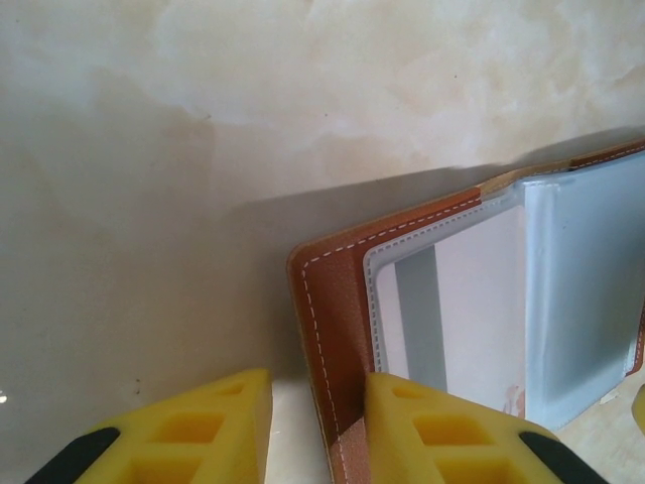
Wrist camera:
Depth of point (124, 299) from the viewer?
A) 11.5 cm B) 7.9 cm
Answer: B
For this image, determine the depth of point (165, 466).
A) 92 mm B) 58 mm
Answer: B
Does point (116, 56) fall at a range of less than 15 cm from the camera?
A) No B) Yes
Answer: B
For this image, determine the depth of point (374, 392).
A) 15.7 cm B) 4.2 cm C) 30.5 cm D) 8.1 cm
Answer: D
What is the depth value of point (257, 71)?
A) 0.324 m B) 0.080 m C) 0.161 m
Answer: B
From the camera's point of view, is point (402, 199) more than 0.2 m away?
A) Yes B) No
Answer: B
